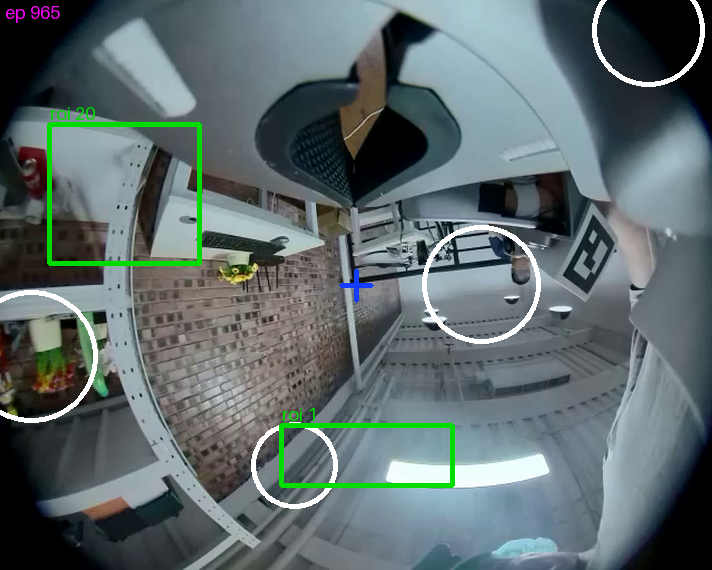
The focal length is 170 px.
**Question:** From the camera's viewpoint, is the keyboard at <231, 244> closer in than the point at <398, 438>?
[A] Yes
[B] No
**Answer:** [A]

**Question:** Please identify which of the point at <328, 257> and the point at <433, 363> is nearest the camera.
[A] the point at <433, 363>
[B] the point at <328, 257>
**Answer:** [B]

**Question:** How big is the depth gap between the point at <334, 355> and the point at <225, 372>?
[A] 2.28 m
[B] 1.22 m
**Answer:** [B]

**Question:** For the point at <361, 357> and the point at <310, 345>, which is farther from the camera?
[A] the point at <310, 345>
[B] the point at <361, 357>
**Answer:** [B]

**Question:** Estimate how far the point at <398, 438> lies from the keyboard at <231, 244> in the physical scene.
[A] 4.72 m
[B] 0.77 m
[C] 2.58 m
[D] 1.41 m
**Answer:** [C]

